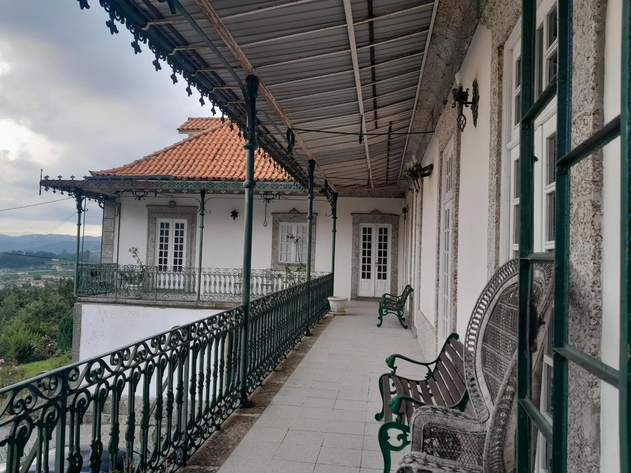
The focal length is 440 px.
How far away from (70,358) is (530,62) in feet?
50.0

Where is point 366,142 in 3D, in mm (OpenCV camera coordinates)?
(783, -1451, 6848)

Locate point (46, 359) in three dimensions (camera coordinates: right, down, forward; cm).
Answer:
(-890, 406, 1462)

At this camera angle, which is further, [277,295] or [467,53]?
[277,295]

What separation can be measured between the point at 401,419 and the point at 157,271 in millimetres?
9697

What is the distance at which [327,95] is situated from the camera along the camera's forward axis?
4625 mm

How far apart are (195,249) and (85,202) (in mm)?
3314

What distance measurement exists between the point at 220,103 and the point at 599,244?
364 centimetres

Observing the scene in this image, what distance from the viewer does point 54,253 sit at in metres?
21.6

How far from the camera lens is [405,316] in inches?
399

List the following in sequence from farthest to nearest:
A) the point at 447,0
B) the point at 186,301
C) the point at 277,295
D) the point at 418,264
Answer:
the point at 186,301, the point at 418,264, the point at 277,295, the point at 447,0

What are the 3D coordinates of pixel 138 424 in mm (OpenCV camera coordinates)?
(-1725, 1838, 4320)

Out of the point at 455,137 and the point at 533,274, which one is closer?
the point at 533,274

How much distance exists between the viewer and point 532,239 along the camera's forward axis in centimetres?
127

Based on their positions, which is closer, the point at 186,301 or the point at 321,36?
the point at 321,36

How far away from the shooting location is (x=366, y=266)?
44.1 ft

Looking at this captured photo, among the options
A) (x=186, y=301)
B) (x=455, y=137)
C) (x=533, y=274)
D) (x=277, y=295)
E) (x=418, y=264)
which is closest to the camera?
(x=533, y=274)

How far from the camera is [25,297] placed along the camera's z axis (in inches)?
723

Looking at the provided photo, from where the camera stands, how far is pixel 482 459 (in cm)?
166

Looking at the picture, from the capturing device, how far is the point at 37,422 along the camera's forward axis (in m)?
1.59

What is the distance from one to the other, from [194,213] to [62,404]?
40.9ft

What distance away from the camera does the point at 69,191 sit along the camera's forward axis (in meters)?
11.7

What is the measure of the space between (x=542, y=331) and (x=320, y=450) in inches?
85.9
